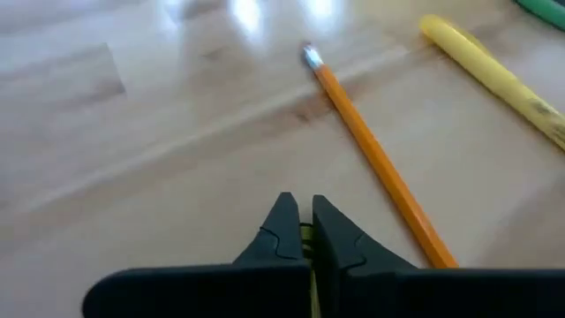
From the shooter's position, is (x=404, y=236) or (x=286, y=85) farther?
(x=286, y=85)

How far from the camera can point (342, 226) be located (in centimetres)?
7.8

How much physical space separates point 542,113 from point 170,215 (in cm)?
17.2

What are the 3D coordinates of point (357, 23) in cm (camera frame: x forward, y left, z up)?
(17.3, -4.5, 8.4)

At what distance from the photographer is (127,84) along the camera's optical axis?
14.3 cm

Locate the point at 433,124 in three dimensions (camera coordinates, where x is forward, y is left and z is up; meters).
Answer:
(0.136, -0.071, 0.018)

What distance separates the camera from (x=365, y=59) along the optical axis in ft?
0.515

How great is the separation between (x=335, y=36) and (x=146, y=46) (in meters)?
0.106

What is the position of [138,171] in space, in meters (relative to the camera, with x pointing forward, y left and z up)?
(0.119, 0.061, -0.004)

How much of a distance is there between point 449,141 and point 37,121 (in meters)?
0.190

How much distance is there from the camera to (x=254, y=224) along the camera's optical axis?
109 mm

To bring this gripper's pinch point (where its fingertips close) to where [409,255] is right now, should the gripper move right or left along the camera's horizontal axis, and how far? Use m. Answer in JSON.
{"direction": "right", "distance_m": 0.036}

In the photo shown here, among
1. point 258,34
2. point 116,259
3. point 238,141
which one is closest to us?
point 116,259

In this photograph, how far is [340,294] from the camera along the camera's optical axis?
6.6 cm

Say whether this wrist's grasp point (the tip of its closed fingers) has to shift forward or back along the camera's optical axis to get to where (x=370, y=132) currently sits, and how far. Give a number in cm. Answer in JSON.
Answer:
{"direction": "forward", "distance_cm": 2.3}

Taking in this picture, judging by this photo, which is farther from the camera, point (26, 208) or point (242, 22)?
point (242, 22)

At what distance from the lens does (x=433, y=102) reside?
0.469 ft

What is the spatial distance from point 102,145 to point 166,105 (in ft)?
0.107

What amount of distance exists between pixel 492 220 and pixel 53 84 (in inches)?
8.24

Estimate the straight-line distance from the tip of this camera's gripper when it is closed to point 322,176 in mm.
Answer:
18

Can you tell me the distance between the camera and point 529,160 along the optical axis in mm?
128

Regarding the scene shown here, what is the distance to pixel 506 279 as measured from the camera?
0.034 m

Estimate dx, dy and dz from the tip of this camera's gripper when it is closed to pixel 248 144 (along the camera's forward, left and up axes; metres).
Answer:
(0.017, 0.026, 0.027)

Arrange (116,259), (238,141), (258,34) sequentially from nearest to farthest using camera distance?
(116,259) < (238,141) < (258,34)

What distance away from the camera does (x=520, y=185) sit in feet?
0.397

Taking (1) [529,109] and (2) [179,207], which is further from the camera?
(1) [529,109]

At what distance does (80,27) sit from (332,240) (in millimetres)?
186
